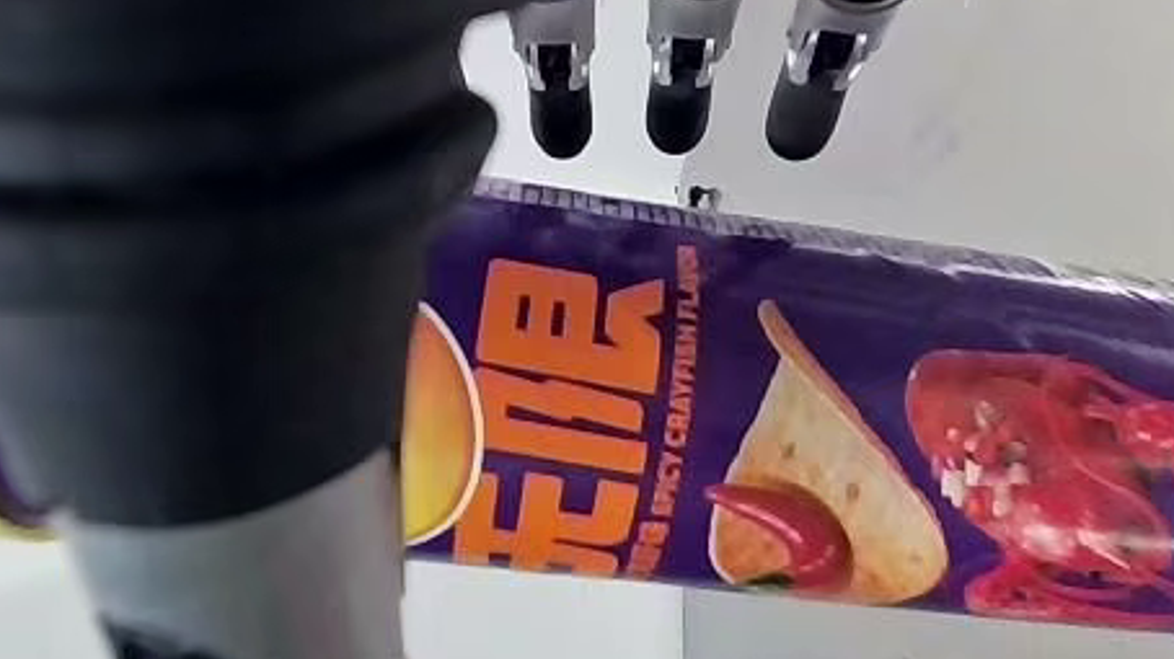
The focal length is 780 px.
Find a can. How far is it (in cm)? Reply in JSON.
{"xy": [665, 394], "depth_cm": 10.4}
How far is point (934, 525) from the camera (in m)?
0.11
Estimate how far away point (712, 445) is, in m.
0.10
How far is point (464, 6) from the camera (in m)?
0.05
